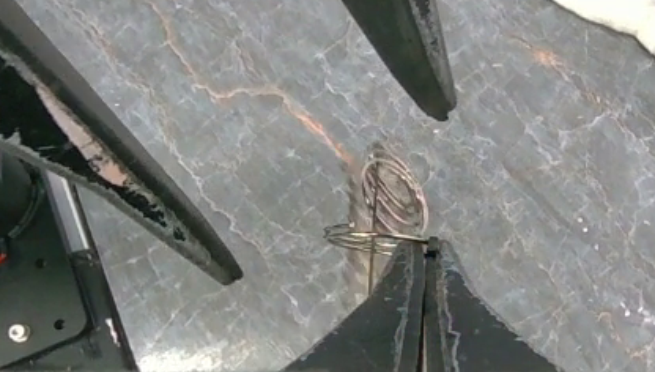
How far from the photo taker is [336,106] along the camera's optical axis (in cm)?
47.5

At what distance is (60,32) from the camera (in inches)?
19.64

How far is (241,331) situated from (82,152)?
31.7 cm

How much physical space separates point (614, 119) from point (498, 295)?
0.160 metres

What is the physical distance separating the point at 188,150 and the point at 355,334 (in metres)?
0.385

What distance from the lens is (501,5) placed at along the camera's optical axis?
0.505 m

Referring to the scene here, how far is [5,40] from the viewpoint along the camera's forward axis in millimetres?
102

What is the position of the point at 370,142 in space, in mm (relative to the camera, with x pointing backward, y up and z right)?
(-465, 30, 31)

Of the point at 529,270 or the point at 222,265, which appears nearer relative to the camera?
the point at 222,265

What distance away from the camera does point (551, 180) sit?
452mm

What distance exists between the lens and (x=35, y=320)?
0.417 meters

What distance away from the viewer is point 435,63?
140mm

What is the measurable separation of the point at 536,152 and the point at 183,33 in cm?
26.1

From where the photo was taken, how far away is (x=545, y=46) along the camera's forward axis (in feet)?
1.611

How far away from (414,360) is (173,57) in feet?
1.423

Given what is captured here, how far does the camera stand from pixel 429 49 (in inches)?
5.40

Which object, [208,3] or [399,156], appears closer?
[399,156]

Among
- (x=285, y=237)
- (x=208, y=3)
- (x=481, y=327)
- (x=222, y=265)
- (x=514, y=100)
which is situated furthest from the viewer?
(x=208, y=3)

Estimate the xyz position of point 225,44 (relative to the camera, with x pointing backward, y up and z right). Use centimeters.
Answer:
(-49.4, 9.9, -6.9)

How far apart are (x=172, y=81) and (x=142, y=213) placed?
368mm

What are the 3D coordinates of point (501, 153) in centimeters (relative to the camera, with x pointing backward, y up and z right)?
(-46.0, 2.2, 12.1)

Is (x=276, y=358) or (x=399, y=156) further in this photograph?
(x=399, y=156)

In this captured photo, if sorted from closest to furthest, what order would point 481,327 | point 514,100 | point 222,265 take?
point 481,327, point 222,265, point 514,100
